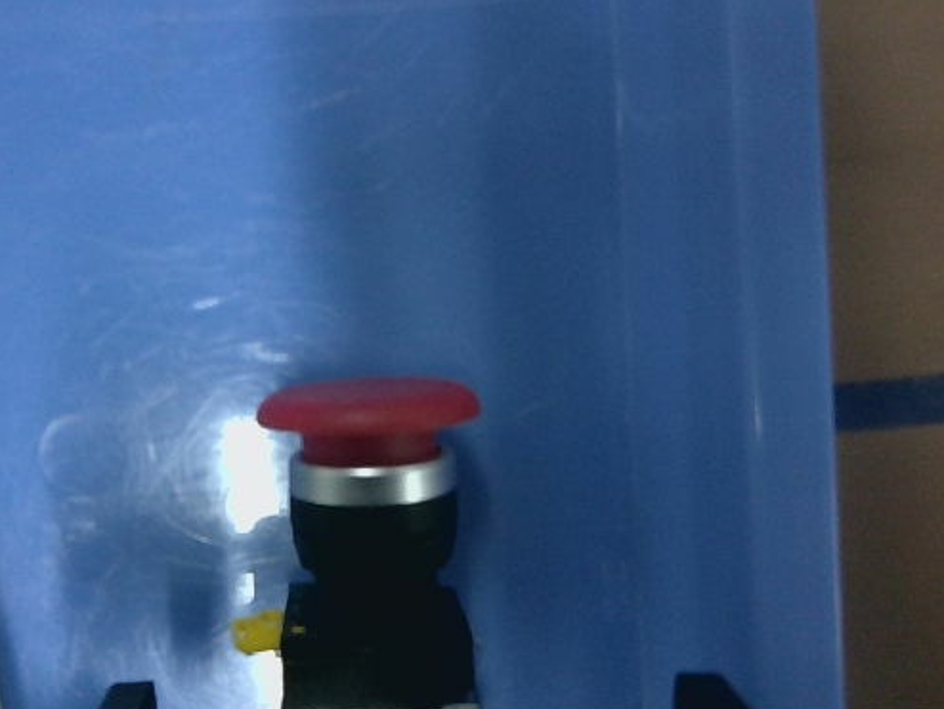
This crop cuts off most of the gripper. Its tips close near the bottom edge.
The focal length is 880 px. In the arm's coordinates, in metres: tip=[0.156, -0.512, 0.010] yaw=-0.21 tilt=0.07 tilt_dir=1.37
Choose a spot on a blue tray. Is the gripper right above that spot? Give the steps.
Blue tray: at (251, 159)
Spot straight below the gripper: (408, 700)
Offset right in the image ≈ -0.029 m
Offset up in the image ≈ 0.100 m
Image right, in the arm's axes = (cos(yaw), sin(yaw)) = (cos(-0.21), sin(-0.21)) = (0.978, -0.208)
Image up, in the arm's axes = (-sin(yaw), cos(yaw)) = (0.208, 0.978)
Move = offset right · image right + offset up · image up = -0.029 · (0.978, -0.208) + 0.100 · (0.208, 0.978) = (-0.008, 0.104) m
New position = tip + move = (0.156, -0.512) + (-0.008, 0.104) = (0.148, -0.408) m
Length of the move = √((-0.008)² + 0.104²) = 0.104 m
Lined up (within 0.02 m)? 0.104 ≥ 0.02, so no
